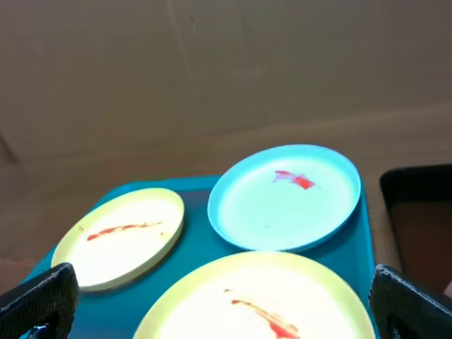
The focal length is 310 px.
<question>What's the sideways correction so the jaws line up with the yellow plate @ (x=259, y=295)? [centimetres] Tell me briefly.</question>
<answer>3.4 cm right, more or less.</answer>
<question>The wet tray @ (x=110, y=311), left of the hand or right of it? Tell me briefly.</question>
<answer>Hmm, left.</answer>
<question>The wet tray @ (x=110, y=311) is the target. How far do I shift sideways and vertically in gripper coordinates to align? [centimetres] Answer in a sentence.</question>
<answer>Move the gripper 12.0 cm left and 20.2 cm down.</answer>
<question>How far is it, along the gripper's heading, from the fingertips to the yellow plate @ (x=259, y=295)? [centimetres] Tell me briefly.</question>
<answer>Around 13.5 cm forward.</answer>
